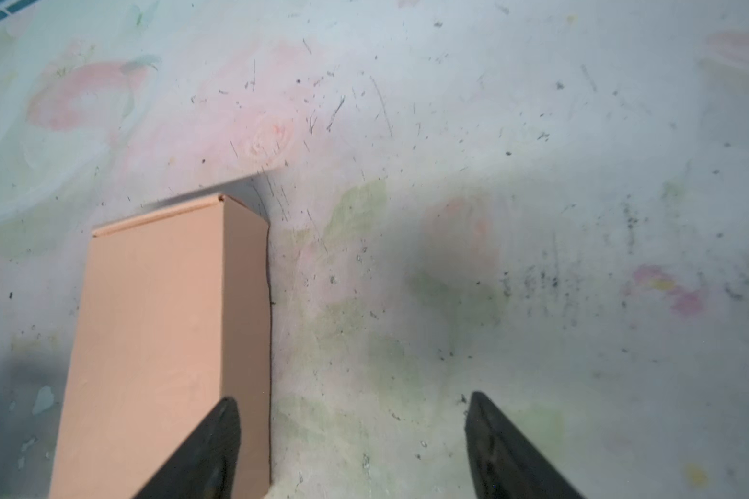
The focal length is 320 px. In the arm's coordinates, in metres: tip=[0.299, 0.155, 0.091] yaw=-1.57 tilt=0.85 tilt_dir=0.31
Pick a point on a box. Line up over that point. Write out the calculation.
Box: pixel (172, 334)
Going straight down, the gripper lands at: (399, 382)
Error right in the image ~ -0.110 m
Error up in the image ~ 0.023 m
Image right, in the arm's axes = (cos(yaw), sin(yaw)) = (cos(-1.57), sin(-1.57)) = (0.001, -1.000)
Image up, in the arm's axes = (-sin(yaw), cos(yaw)) = (1.000, 0.001)
Move = error right * image right + error up * image up = -0.110 * (0.001, -1.000) + 0.023 * (1.000, 0.001) = (0.023, 0.110) m
New position = tip + move = (0.299, 0.155) + (0.023, 0.110) = (0.322, 0.265) m
Distance to move = sqrt(0.023**2 + 0.110**2) = 0.112 m
Lined up before the move (within 0.02 m)? 0.112 >= 0.02, so no
